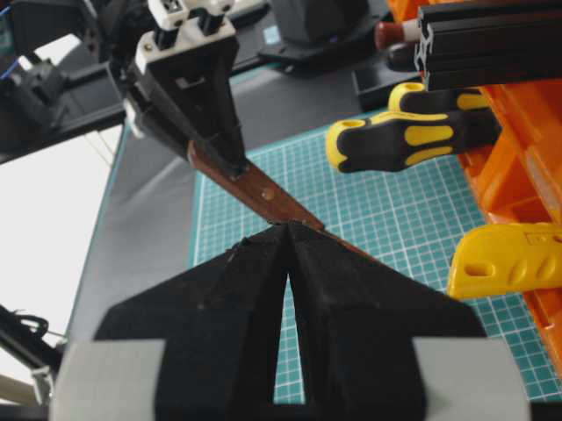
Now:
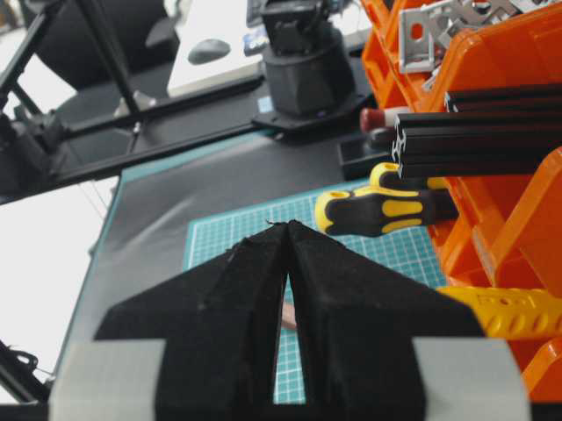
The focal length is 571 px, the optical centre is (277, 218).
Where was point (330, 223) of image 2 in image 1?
[344, 158]
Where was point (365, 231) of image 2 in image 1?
[385, 165]
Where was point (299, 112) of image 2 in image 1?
[308, 40]
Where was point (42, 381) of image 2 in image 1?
[52, 346]
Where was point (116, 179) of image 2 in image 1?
[119, 127]
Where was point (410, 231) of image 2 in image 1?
[437, 163]
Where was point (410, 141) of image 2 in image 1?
[438, 39]
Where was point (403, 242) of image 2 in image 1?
[429, 175]
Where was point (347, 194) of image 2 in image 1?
[362, 122]
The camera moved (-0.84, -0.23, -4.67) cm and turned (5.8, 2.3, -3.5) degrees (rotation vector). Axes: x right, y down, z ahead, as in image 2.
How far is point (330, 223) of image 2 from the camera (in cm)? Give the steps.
In image 1: (344, 158)
Lens distortion: small
Without the rotation = (344, 158) rotated by (-5.8, -2.3, 3.5) degrees = (322, 220)
Parallax in x = 322 - 330 = -8 px, too small to triangulate
Depth ≈ 33.4 cm
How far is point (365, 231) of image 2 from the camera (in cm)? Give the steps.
In image 1: (385, 165)
Lens distortion: small
Without the rotation = (385, 165) rotated by (-5.8, -2.3, 3.5) degrees = (362, 229)
Parallax in x = 362 - 365 = -3 px, too small to triangulate
Depth ≈ 33.7 cm
